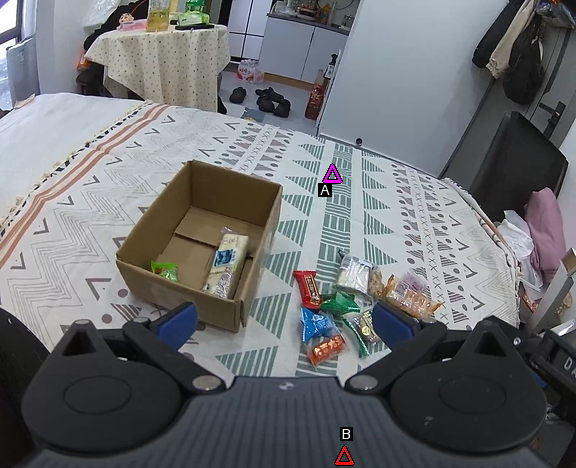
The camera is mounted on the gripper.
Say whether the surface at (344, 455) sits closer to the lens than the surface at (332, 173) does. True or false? true
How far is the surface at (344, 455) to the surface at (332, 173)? 62.4 centimetres
